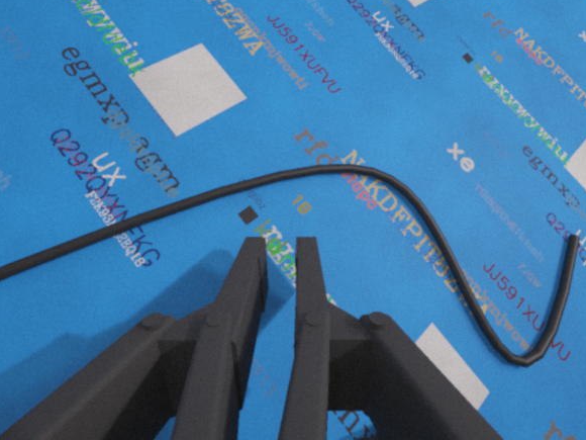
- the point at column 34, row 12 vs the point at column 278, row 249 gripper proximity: point at column 278, row 249
